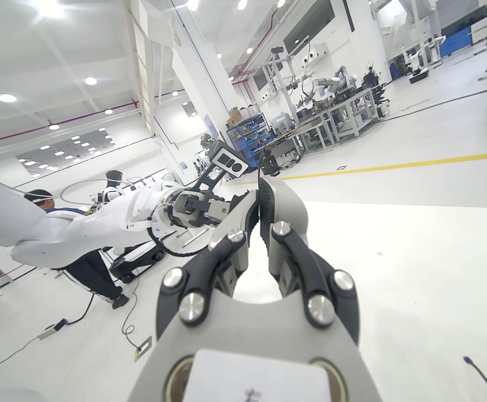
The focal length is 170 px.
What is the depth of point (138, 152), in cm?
636.8
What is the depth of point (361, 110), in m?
3.470
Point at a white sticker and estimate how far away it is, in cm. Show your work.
Pixel: (220, 376)
Edges: (190, 375), (327, 375)
Size in the image = 327 - 190 = 137 px
Real size ≈ 3.5 cm
Distance = focal length * real size / size in the image = 170 * 3.5 / 137 = 4.3 cm
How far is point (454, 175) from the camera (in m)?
1.380
